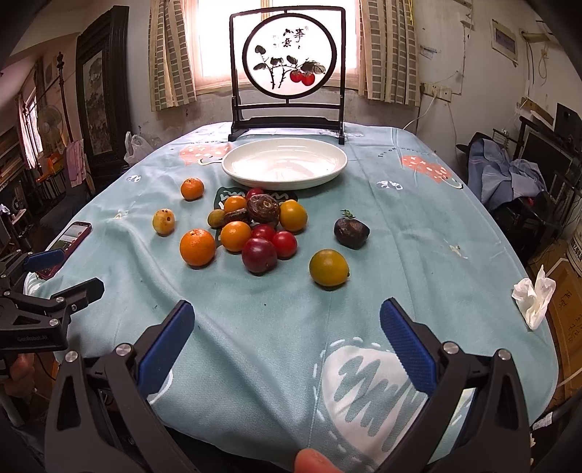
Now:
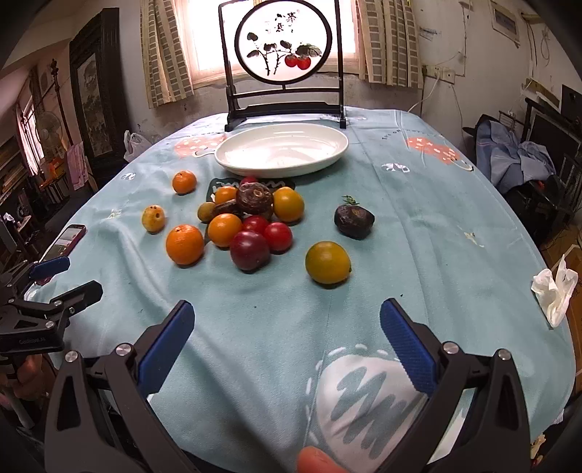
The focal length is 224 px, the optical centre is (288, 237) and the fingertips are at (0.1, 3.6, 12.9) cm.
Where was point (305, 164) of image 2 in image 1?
[308, 179]
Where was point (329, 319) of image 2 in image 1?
[329, 316]
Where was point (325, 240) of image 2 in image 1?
[326, 248]
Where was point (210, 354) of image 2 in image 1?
[229, 343]
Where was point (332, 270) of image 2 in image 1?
[333, 274]
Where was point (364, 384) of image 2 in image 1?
[361, 370]
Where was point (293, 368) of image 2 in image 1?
[301, 355]
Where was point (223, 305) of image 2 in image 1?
[235, 303]
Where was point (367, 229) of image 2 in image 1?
[363, 240]
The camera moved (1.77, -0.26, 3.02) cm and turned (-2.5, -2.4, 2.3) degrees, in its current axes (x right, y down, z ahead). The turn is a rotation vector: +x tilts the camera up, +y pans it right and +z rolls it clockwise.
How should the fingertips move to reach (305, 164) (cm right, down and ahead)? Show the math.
Match in image 1: (308, 179)
Lens distortion: small
Corrected for the turn = (308, 179) rotated by (2.5, 2.4, -2.3) degrees = (315, 167)
Disparity in x = 315 - 305 = 10 px
Pixels from centre = 315 - 288 = 27 px
Depth = (focal length * move right - pixels from centre * move ahead) / disparity = (224 * 1.77 - 27 * 3.02) / 10 = (396.48 - 81.54) / 10 = 314.94 / 10 = 31.5 cm
Right of the camera ~ 2.5 cm
Down from the camera ~ -10.7 cm
Offset = (right, down, depth) - fingertips = (2.5, -10.7, 31.5) - (0.1, 3.6, 12.9) = (2.4, -14.3, 18.6) cm
If I closed now, would that point be between the fingertips? no
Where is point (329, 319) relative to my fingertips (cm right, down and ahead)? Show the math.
Match in image 1: (329, 316)
Lens distortion: small
Corrected for the turn = (329, 316) rotated by (2.5, 2.4, -2.3) degrees = (341, 304)
Disparity in y = 304 - 319 = -15 px
Pixels from centre = 304 - 237 = 67 px
Depth = (focal length * move down - pixels from centre * move ahead) / disparity = (224 * (-0.26) - 67 * 3.02) / (-15) = (-58.24 - 202.34) / (-15) = -260.58 / (-15) = 17.4 cm
Right of the camera ~ 3.4 cm
Down from the camera ~ 6.7 cm
Offset = (right, down, depth) - fingertips = (3.4, 6.7, 17.4) - (0.1, 3.6, 12.9) = (3.3, 3.1, 4.5) cm
If I closed now, would that point be between the fingertips? no
